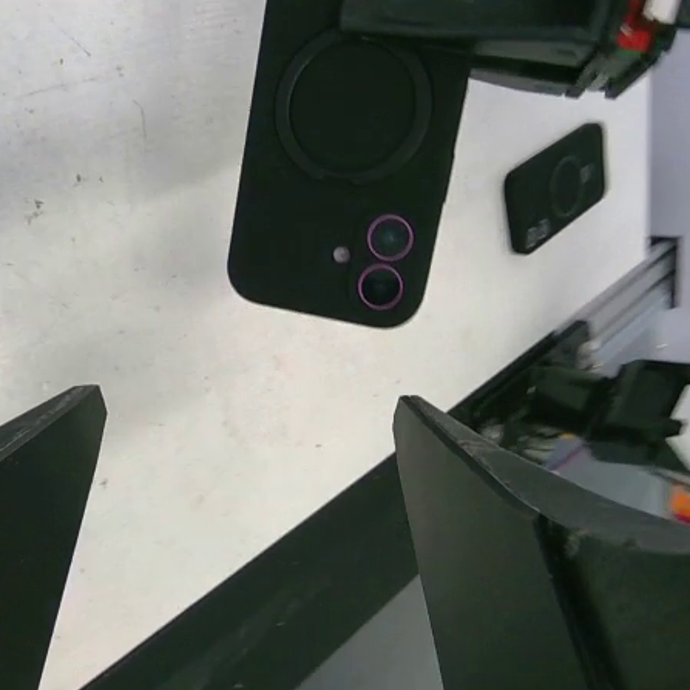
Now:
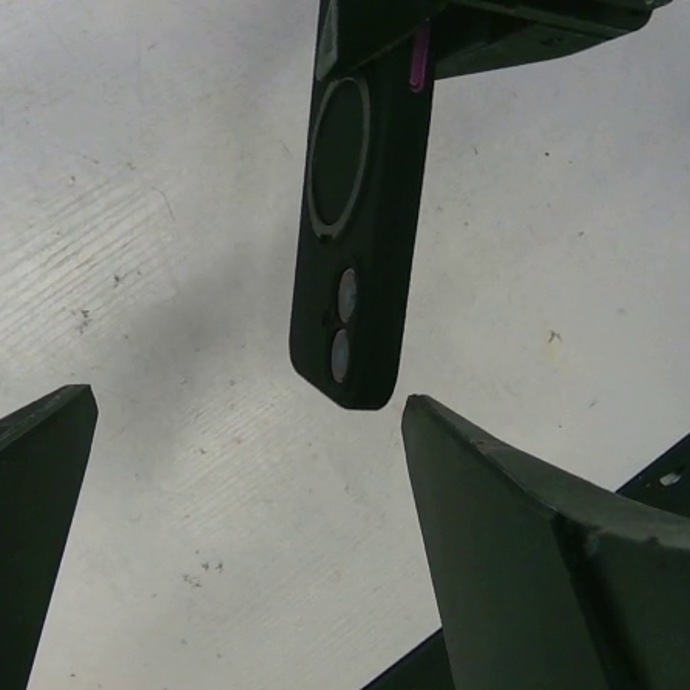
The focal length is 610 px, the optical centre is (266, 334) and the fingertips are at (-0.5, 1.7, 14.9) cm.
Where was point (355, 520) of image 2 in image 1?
[224, 452]
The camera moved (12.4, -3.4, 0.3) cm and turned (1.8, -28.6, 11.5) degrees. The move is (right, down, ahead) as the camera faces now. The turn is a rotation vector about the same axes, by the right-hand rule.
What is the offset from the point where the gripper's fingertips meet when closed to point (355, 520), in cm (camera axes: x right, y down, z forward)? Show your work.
Match in image 1: (224, 452)
Lens distortion: small
Corrected for the turn = (224, 452) rotated by (-1.8, 28.6, -11.5) degrees = (576, 460)
Shift in x = 576 − 355 = 221 px
Pixels from centre = 576 − 266 = 310 px
Depth = (focal length × move right − pixels from centre × move ahead) / shift = (610 × 12.4 − 310 × 0.3) / 221 = (7564 − 93) / 221 = 7471 / 221 = 33.8 cm
Right of the camera = (x − centre x) × depth / focal length = (355 − 266) × 33.8 / 610 = 4.9 cm
Down from the camera = (y − centre y) × depth / focal length = (520 − 334) × 33.8 / 610 = 10.3 cm
Offset = (right, down, depth) − fingertips = (4.9, 10.3, 33.8) − (-0.5, 1.7, 14.9) = (5.4, 8.6, 18.9) cm
Would closing now pinch that exact spot? no
